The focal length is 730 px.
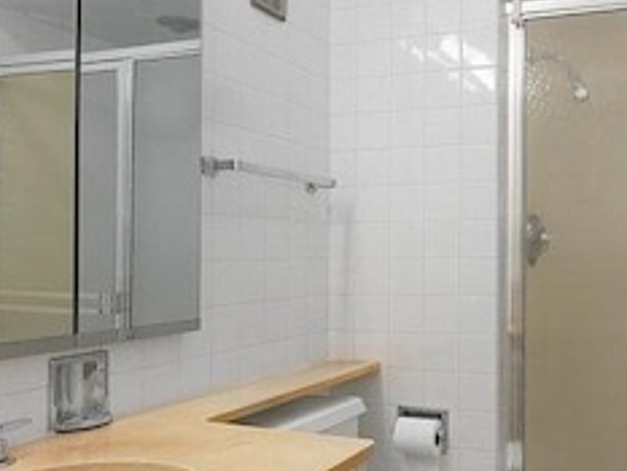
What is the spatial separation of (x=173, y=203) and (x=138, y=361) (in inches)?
14.2

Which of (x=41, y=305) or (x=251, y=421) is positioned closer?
(x=41, y=305)

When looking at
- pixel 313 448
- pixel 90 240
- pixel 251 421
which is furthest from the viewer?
pixel 251 421

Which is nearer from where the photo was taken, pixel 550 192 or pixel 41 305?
pixel 41 305

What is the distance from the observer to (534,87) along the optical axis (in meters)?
2.19

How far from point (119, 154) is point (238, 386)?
0.69 metres

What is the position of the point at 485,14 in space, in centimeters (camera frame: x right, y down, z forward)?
(54, -67, 219)

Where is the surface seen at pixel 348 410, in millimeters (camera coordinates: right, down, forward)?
(109, 474, 1988)

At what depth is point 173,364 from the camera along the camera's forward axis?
178 centimetres

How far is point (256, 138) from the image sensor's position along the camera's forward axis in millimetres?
2086

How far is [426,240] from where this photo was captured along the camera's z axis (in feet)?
7.41

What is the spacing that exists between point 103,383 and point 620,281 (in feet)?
4.56

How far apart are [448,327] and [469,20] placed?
3.11 ft

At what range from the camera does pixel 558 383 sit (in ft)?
6.91

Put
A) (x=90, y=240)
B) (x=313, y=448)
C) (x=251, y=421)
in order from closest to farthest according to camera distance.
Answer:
(x=313, y=448), (x=90, y=240), (x=251, y=421)

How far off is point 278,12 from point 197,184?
25.8 inches

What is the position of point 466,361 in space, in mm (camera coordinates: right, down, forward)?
(478, 386, 2174)

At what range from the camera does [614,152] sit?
80.3 inches

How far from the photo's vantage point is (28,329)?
1425mm

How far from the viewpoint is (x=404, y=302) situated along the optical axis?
229 cm

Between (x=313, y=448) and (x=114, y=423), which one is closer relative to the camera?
(x=313, y=448)

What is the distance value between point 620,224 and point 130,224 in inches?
52.1

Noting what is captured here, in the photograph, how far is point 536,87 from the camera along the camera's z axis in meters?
2.18
